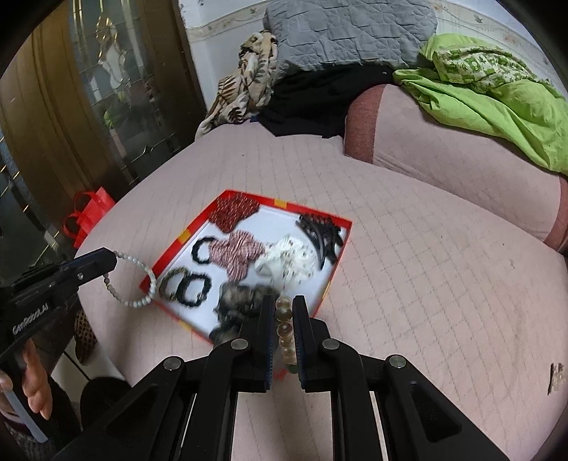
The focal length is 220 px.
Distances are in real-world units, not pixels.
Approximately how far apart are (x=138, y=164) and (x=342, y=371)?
45.25 inches

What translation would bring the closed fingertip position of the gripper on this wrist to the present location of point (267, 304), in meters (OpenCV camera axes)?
(-0.007, -0.006, -0.021)

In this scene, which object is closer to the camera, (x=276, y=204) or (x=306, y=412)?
(x=306, y=412)

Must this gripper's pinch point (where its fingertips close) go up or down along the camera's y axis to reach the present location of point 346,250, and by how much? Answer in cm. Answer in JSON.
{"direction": "up", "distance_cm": 2.8}

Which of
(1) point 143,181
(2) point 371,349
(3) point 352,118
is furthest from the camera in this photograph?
(1) point 143,181

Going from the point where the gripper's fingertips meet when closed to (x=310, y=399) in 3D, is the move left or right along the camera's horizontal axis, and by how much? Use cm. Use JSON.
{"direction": "right", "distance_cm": 3.4}

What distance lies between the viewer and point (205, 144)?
68.9 centimetres

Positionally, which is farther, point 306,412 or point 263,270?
point 263,270

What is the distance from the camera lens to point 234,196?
40.2 cm

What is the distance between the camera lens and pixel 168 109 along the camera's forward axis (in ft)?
2.774

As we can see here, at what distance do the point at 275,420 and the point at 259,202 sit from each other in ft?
1.190

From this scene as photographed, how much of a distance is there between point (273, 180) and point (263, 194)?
0.054m

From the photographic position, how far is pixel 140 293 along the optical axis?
322 millimetres

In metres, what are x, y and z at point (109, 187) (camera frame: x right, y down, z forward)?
(-0.798, -0.266, 0.761)

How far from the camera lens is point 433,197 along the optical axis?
402 millimetres

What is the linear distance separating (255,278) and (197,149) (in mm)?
586

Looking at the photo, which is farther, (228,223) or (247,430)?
(228,223)

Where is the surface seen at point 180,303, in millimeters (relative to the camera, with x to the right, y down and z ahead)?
(-150, 88, 297)

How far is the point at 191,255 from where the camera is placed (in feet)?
1.158

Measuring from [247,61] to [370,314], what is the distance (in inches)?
33.71

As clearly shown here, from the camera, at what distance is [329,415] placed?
0.188 m

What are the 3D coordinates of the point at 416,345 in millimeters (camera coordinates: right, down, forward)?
(183, 136, 227)

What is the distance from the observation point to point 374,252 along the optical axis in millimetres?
330

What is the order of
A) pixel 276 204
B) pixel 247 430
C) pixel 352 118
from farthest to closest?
pixel 352 118 → pixel 276 204 → pixel 247 430

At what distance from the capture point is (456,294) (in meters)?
0.257

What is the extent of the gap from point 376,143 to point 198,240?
49.1 centimetres

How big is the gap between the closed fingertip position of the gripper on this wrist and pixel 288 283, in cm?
16.2
